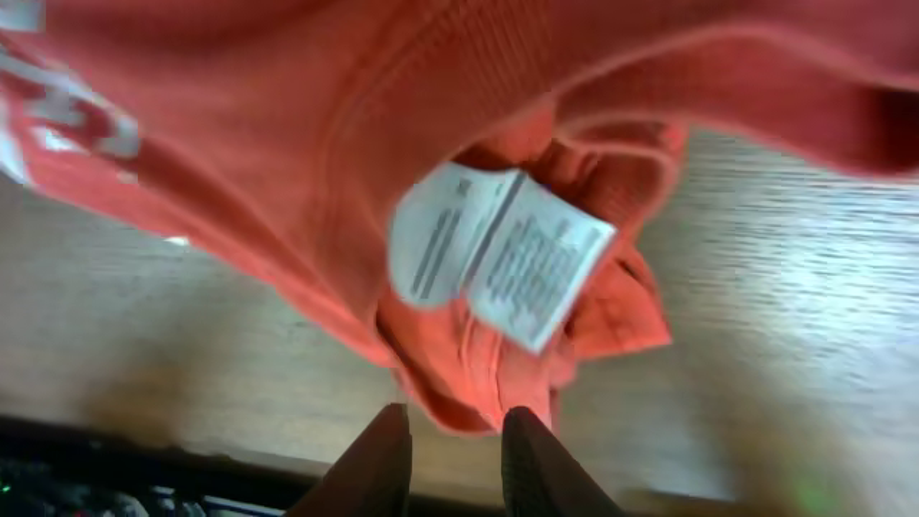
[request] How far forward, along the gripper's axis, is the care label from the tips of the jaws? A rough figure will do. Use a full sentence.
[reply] Projected onto the approach axis, the distance from the fingertips to the care label comes to 0.05 m.
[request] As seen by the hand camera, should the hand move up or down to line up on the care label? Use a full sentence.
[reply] From the wrist cam's viewpoint, getting the tool on the care label means going up.
